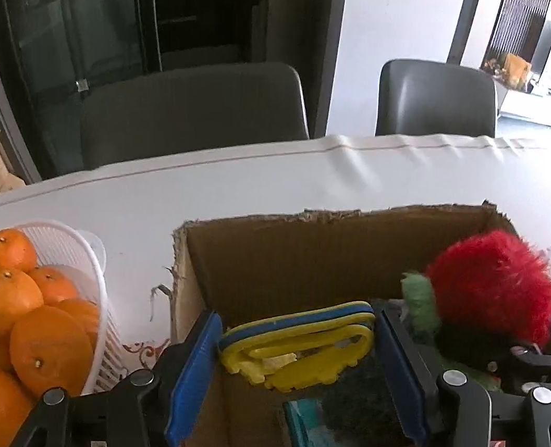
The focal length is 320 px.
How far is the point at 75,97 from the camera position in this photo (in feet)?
3.812

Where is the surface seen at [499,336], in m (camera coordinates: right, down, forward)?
(0.092, 0.046, 0.102)

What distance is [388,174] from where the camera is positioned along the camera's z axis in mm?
464

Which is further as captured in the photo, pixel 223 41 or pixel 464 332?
pixel 223 41

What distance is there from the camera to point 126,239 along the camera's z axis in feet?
1.206

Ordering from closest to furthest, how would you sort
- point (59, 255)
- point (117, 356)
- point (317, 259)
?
point (317, 259), point (117, 356), point (59, 255)

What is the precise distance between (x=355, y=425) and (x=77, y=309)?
24.1cm

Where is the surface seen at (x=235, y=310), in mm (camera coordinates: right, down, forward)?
(-33, 71, 258)

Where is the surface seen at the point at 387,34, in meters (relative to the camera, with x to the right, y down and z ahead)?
(0.466, -0.822, 1.148)

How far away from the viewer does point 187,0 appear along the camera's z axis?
7.612 ft

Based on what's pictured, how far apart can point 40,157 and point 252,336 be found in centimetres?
175.4

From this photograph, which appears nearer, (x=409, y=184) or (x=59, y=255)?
(x=59, y=255)

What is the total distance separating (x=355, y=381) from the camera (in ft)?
0.616

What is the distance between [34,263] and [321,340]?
33.1cm

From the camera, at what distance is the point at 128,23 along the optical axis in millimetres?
998

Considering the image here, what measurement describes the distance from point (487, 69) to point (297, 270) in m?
2.840

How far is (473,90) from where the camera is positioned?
1.978ft

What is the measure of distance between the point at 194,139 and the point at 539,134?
10.481 feet

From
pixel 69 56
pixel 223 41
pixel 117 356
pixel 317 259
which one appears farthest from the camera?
pixel 223 41

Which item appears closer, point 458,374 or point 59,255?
point 458,374

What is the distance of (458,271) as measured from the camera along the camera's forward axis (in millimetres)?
126

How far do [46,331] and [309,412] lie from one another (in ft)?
0.644

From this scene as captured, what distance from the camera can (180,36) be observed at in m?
2.553
